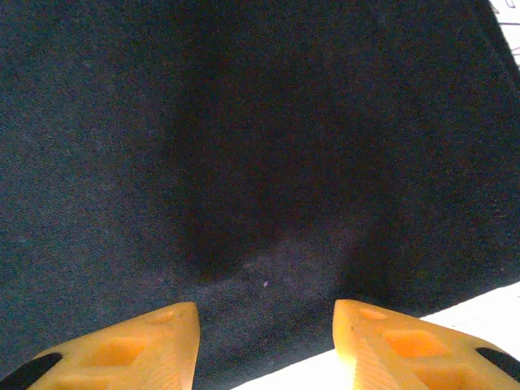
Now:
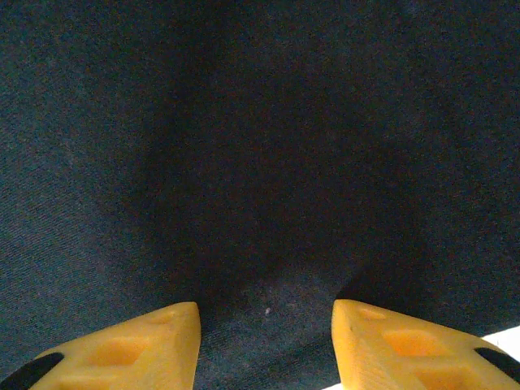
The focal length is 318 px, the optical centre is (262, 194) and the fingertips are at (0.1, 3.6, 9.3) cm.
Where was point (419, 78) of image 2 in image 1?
[393, 77]
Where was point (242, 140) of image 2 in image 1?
[245, 131]
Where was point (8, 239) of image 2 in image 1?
[40, 220]
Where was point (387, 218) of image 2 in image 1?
[370, 200]
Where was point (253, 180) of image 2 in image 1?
[254, 166]
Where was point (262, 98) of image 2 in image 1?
[260, 91]
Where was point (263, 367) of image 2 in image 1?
[262, 337]
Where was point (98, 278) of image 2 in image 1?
[118, 253]
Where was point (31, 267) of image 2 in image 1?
[58, 244]
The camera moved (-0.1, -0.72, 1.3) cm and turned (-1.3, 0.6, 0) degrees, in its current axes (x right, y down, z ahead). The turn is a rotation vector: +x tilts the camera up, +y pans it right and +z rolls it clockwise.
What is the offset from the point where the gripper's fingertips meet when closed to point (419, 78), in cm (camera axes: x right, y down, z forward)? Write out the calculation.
In image 1: (393, 77)
Lens distortion: small
With the camera's turn undone = (393, 77) rotated by (1.3, -0.6, 0) degrees = (390, 69)
Disparity in x = 390 - 419 = -29 px
Pixels from centre = 390 - 262 = 128 px
Depth = (focal length * move right - pixels from centre * move ahead) / disparity = (318 * (-0.1) - 128 * 1.3) / (-29) = (-31.8 - 166.4) / (-29) = -198.2 / (-29) = 6.8 cm
Right of the camera = (x - centre x) * depth / focal length = (419 - 262) * 6.8 / 318 = 3.4 cm
Down from the camera = (y - centre y) * depth / focal length = (78 - 194) * 6.8 / 318 = -2.5 cm
From the fingertips = (right, down, depth) - fingertips = (3.4, -2.5, 6.8) - (0.1, 3.6, 9.3) = (3.3, -6.1, -2.5) cm
Between the fingers? no
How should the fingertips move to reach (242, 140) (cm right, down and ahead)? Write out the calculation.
In image 1: (245, 131)
Lens distortion: small
With the camera's turn undone = (245, 131) rotated by (1.3, -0.6, 0) degrees = (242, 123)
Disparity in y = 123 - 140 = -17 px
Pixels from centre = 123 - 194 = -71 px
Depth = (focal length * move down - pixels from centre * move ahead) / disparity = (318 * (-0.72) - (-71) * 1.3) / (-17) = (-228.96 - (-92.3)) / (-17) = -136.66 / (-17) = 8.0 cm
Right of the camera = (x - centre x) * depth / focal length = (242 - 262) * 8.0 / 318 = -0.5 cm
Down from the camera = (y - centre y) * depth / focal length = (140 - 194) * 8.0 / 318 = -1.4 cm
From the fingertips = (right, down, depth) - fingertips = (-0.5, -1.4, 8.0) - (0.1, 3.6, 9.3) = (-0.6, -5.0, -1.3) cm
Between the fingers? no
